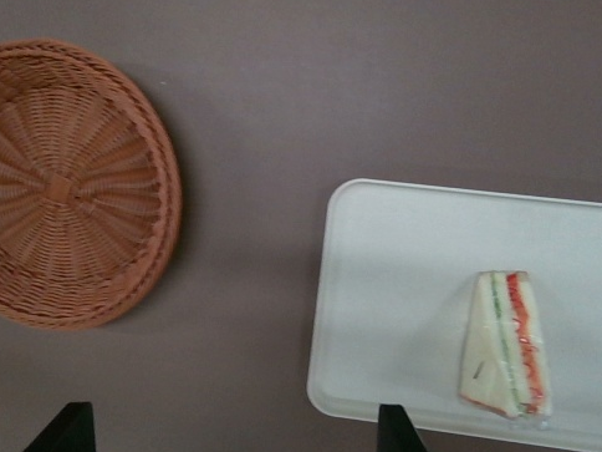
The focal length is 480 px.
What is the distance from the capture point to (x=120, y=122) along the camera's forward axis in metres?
0.501

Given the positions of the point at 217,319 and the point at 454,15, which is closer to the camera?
the point at 454,15

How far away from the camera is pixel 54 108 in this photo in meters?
0.505

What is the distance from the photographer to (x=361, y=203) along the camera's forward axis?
0.507 meters

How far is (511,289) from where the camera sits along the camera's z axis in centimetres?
49.3

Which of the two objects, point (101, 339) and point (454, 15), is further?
point (101, 339)

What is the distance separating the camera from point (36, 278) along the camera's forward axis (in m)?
0.533

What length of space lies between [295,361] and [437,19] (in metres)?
0.381

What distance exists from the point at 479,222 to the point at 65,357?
498mm

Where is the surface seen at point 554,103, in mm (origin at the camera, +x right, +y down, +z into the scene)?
(243, -117, 483)

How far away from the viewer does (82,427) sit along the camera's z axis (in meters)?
0.134

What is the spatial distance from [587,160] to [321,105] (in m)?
0.266

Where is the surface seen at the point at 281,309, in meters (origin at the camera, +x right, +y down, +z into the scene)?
(-0.022, 0.093, 0.532)

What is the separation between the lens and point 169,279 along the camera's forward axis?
0.536m

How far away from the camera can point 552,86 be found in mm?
481

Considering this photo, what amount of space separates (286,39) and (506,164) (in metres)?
0.253

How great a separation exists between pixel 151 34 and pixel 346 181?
0.829 ft

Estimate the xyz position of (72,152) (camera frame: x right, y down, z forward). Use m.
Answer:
(-0.245, -0.079, 0.508)

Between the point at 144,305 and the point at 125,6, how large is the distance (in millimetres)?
320

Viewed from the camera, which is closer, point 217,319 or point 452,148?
point 452,148

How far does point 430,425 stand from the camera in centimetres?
53.5
